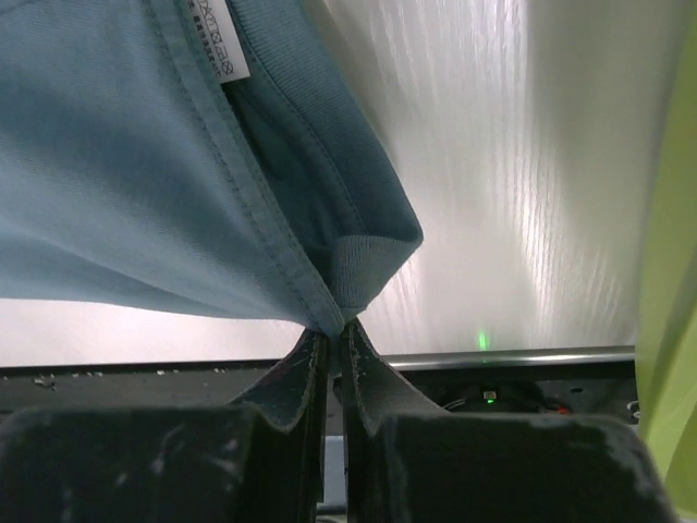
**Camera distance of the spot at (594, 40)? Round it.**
12 centimetres

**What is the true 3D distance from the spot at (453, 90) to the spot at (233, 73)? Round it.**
7 centimetres

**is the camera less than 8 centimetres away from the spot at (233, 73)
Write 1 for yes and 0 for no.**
0

